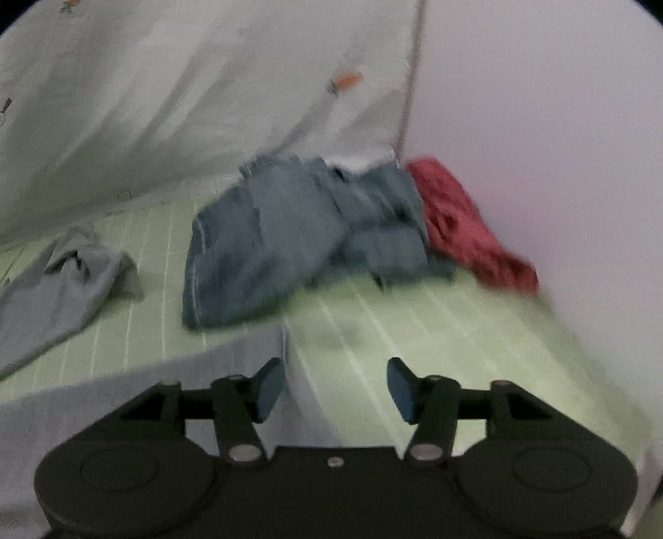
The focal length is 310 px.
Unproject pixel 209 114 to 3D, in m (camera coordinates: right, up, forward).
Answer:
(-0.200, 0.267, 0.392)

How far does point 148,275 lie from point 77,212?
0.273 m

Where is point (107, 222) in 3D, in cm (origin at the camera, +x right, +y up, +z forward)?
(-36.6, 10.4, 38.2)

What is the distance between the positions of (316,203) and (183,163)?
31.0 cm

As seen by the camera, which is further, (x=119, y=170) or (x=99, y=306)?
(x=119, y=170)

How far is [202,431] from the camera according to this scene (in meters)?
0.172

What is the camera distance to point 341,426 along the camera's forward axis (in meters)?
0.194

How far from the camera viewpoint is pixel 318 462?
0.053 metres

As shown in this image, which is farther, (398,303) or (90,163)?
(90,163)

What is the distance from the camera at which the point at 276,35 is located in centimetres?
34.2

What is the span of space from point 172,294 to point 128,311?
0.165ft

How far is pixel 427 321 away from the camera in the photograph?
0.911 feet

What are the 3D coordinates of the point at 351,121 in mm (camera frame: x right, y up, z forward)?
(23, 295, 491)

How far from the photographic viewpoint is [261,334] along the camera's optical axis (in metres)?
0.251

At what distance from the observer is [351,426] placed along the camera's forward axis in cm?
19.5

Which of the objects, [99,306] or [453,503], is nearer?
[453,503]

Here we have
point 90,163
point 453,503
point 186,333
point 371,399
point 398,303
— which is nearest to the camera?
point 453,503

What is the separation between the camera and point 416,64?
1.388ft

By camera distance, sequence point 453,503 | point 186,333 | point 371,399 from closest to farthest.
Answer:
point 453,503, point 371,399, point 186,333

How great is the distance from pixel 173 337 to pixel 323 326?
0.131m

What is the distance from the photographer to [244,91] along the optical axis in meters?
0.391

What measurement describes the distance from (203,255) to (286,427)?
0.626ft

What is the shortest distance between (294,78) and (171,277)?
0.358 metres
